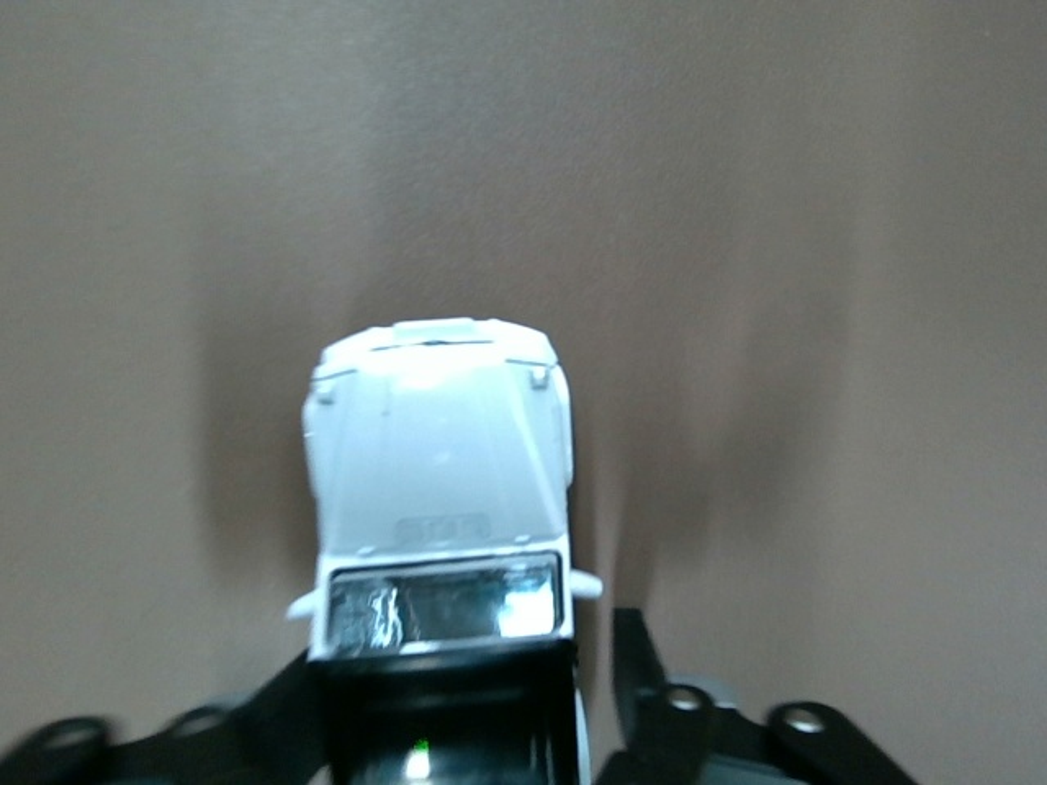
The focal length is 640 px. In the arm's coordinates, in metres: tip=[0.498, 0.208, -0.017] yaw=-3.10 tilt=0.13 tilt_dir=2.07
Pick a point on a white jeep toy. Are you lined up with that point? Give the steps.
White jeep toy: at (439, 466)
Going straight down, the gripper lands at: (488, 639)
Gap right in the image ≈ -0.006 m
Gap up in the image ≈ 0.060 m
Image right, in the arm's axes = (cos(yaw), sin(yaw)) = (cos(-3.10), sin(-3.10)) = (-0.999, -0.042)
Image up, in the arm's axes = (-sin(yaw), cos(yaw)) = (0.042, -0.999)
Move = gap right * image right + gap up * image up = -0.006 * (-0.999, -0.042) + 0.060 * (0.042, -0.999) = (0.009, -0.060) m
New position = tip + move = (0.498, 0.208) + (0.009, -0.060) = (0.507, 0.148) m
Distance to move = sqrt(0.009^2 + (-0.060)^2) = 0.061 m
Lined up (within 0.02 m)? 0.061 >= 0.02, so no
